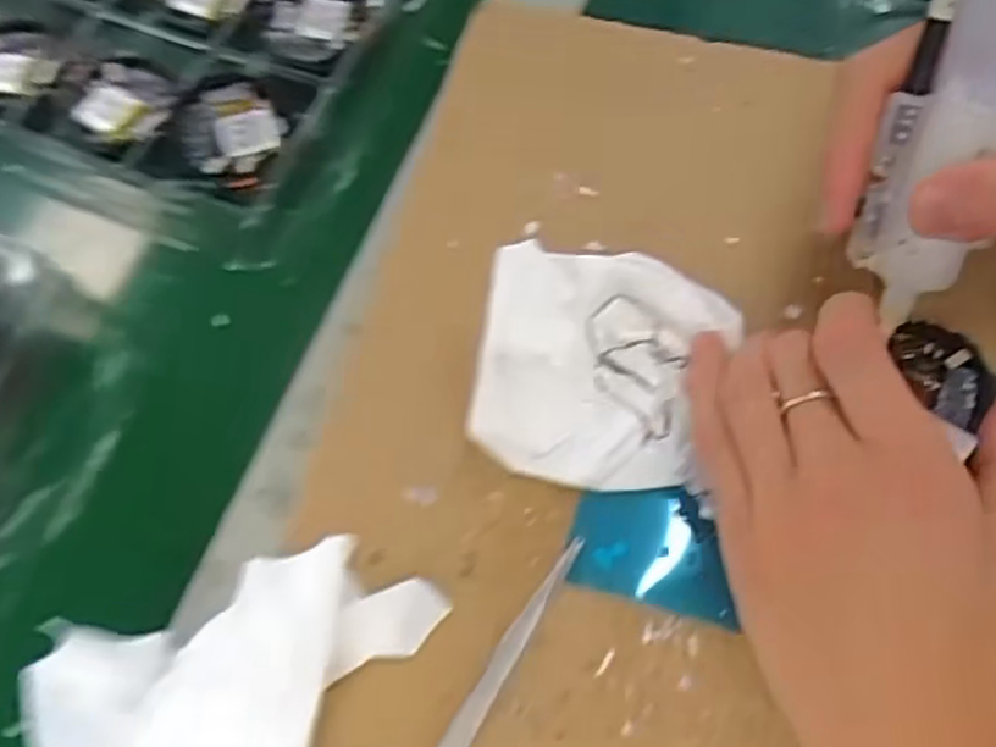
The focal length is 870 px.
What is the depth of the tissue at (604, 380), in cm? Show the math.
Endpoints: (480, 337), (742, 337)
Real span: about 9.3 cm
Span in pixels = 742 - 480 = 262 px
Depth = focal length * real span / span in pixels = 870 * 9.3 / 262 = 30.9 cm
